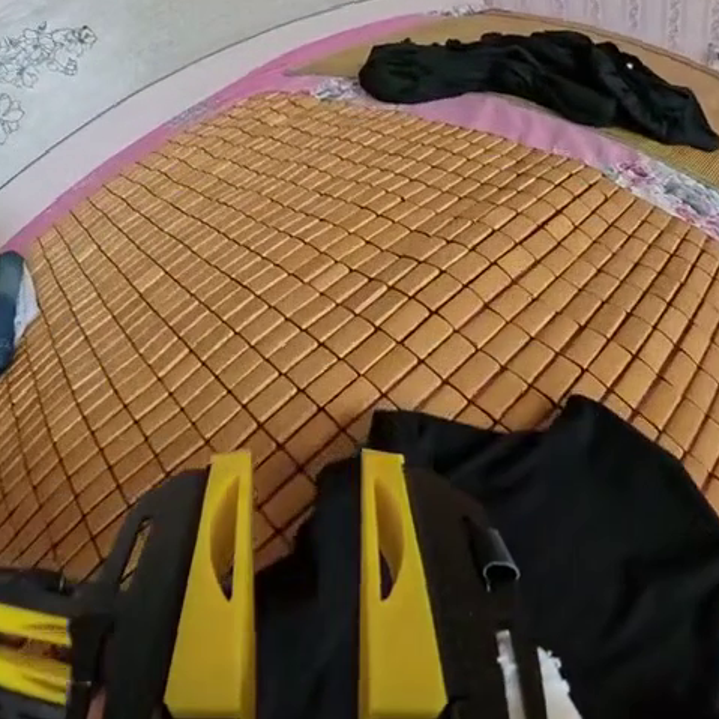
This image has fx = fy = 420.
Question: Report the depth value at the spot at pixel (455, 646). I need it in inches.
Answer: Close to 2.3 in.

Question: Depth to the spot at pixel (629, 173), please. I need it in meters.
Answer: 0.462 m, roughly.

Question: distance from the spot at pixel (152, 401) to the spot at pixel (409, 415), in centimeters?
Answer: Best guess: 22.4 cm.

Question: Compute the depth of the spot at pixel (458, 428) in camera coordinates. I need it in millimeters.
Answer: Looks like 274 mm.

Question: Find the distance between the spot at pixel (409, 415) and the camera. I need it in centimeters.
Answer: 27.7 cm.

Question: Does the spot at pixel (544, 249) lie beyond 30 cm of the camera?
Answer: yes

